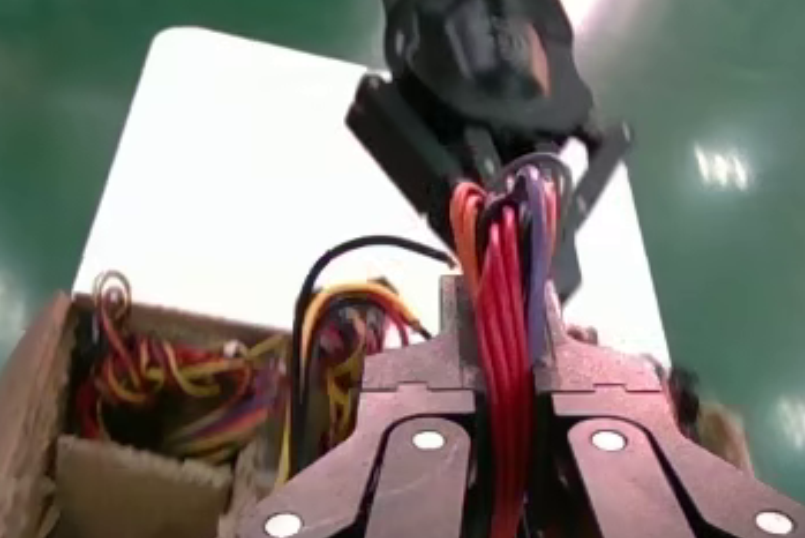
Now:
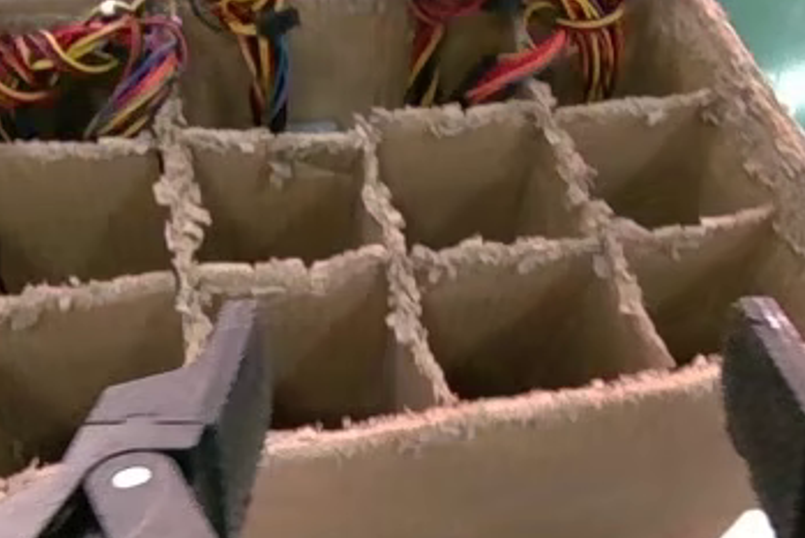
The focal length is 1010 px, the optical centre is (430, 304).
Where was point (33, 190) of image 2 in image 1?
[110, 489]
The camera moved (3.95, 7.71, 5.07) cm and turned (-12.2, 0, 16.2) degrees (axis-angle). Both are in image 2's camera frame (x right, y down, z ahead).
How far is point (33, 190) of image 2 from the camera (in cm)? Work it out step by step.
Match in image 1: (110, 489)
Lens distortion: small
Corrected for the turn = (110, 489) rotated by (12.2, 0, -16.2) degrees = (151, 354)
Shift in y = 354 − 190 = 164 px
Pixels from centre = 354 − 304 = 50 px
Depth = (focal length × move down − pixels from centre × move ahead) ÷ shift = (1010 × 7.71 − 50 × 5.07) ÷ 164 = (7787.1 − 253.5) ÷ 164 = 7533.6 ÷ 164 = 45.9 cm
